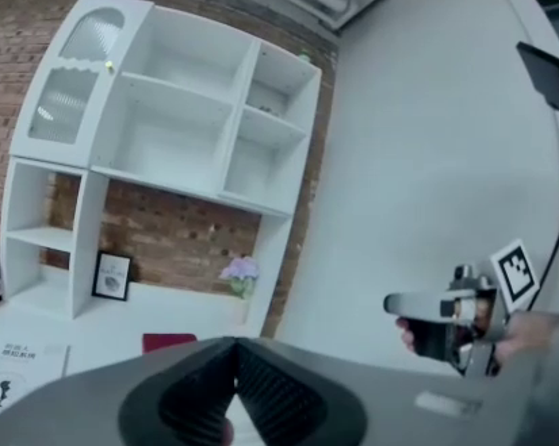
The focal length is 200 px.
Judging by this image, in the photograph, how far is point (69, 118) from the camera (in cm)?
37.9

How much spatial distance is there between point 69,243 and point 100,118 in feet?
1.353

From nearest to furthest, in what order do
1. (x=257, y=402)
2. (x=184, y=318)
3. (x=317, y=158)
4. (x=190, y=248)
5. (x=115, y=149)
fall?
(x=257, y=402) → (x=115, y=149) → (x=184, y=318) → (x=190, y=248) → (x=317, y=158)

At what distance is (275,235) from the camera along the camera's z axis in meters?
0.852

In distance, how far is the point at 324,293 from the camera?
1.007m

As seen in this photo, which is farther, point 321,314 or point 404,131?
point 321,314

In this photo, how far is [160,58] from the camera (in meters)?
0.685

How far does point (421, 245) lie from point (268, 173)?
70.1 centimetres

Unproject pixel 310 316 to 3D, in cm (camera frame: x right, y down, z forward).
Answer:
(17.8, 49.1, 103.1)

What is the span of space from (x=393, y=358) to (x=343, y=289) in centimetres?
36.2

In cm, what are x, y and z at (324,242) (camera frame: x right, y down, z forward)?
(23.9, 10.2, 110.5)

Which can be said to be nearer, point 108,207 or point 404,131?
point 108,207

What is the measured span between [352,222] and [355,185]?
0.604 ft

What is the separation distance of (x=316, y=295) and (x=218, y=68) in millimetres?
1226

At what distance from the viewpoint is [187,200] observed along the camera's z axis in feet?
2.863

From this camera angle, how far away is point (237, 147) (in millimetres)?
896

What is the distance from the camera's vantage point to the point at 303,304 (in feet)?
3.607

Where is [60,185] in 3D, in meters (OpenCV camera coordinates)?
(-0.928, -0.192, 0.567)

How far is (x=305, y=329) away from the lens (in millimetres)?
1033

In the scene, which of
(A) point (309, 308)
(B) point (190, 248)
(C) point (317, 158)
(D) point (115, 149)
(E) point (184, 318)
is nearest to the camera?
(D) point (115, 149)

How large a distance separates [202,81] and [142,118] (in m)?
0.318

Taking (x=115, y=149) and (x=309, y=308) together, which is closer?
(x=115, y=149)

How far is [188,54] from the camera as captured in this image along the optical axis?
0.729m
